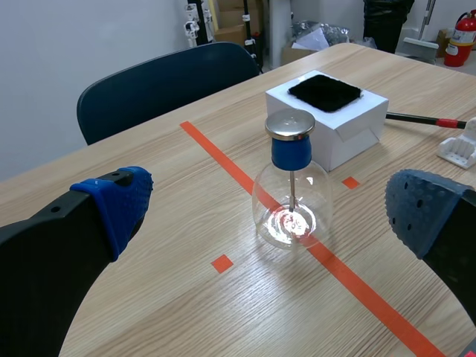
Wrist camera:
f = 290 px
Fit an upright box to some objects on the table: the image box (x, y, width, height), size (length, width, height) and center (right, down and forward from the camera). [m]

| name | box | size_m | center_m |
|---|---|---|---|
| clear glass jar | [252, 161, 80, 88] | [0.084, 0.050, 0.101] | [0.060, 0.040, 0.326] |

